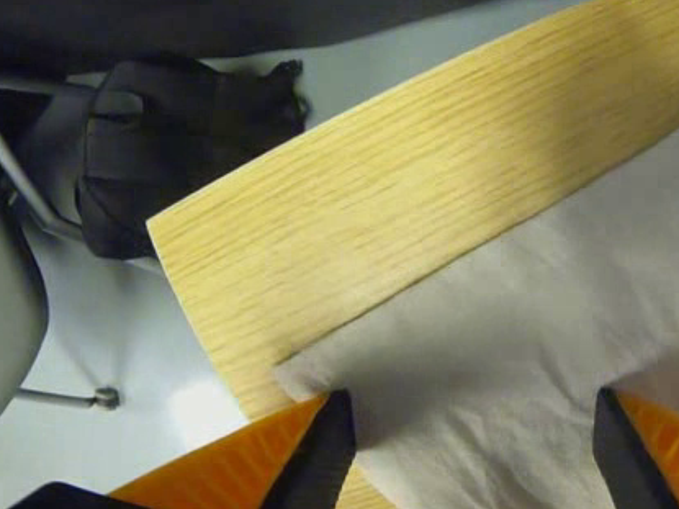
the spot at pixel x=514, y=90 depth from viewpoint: 143 millimetres
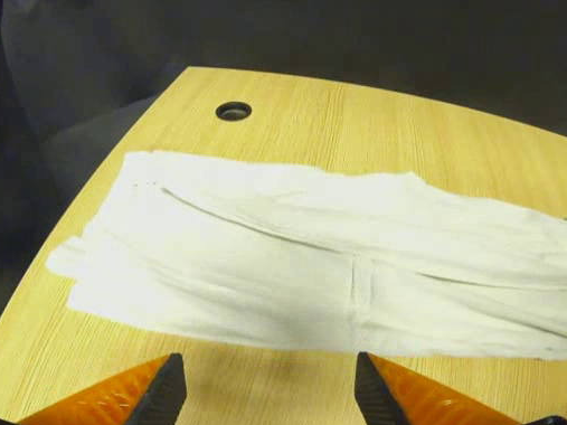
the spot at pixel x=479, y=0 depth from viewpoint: 360 millimetres
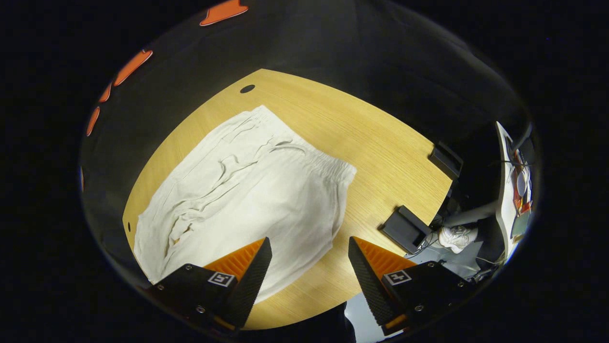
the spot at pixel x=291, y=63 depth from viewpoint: 534 millimetres
